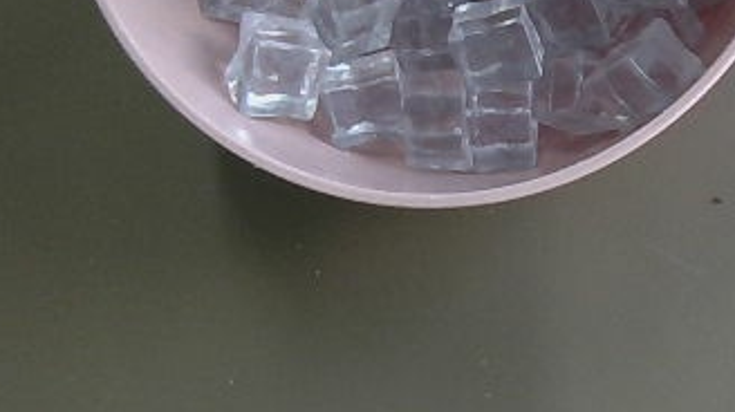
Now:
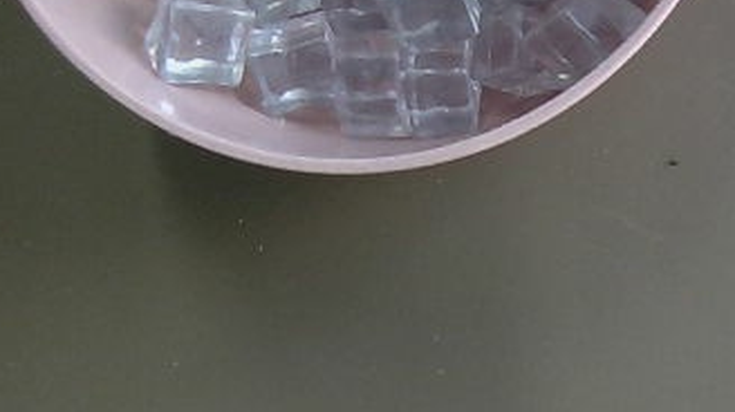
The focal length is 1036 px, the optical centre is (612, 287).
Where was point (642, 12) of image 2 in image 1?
[698, 59]
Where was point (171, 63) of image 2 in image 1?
[251, 97]
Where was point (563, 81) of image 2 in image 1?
[620, 123]
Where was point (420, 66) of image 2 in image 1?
[483, 105]
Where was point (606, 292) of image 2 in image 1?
[649, 324]
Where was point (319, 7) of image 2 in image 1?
[388, 46]
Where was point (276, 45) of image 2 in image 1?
[347, 82]
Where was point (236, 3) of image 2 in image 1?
[312, 41]
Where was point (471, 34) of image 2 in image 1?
[534, 76]
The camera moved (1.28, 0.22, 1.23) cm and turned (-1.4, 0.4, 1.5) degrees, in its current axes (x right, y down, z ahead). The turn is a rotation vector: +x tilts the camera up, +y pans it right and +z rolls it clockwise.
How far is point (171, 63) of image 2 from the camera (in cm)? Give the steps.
Same point in image 1: (251, 97)
Lens distortion: small
Corrected for the turn = (251, 97) rotated by (1.4, -0.4, -1.5) degrees = (236, 80)
Disparity in x = 236 - 171 = 65 px
Pixels from centre = 236 - 612 = -376 px
Depth = (focal length · move right - pixels from centre · move ahead) / disparity = (1036 · 1.28 - (-376) · 1.23) / 65 = (1326.08 - (-462.48)) / 65 = 1788.56 / 65 = 27.5 cm
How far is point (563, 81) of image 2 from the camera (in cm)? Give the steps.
Same point in image 1: (620, 123)
Lens distortion: small
Corrected for the turn = (620, 123) rotated by (1.4, -0.4, -1.5) degrees = (608, 97)
Disparity in x = 608 - 563 = 45 px
Pixels from centre = 608 - 612 = -4 px
Depth = (focal length · move right - pixels from centre · move ahead) / disparity = (1036 · 1.28 - (-4) · 1.23) / 45 = (1326.08 - (-4.92)) / 45 = 1331 / 45 = 29.6 cm
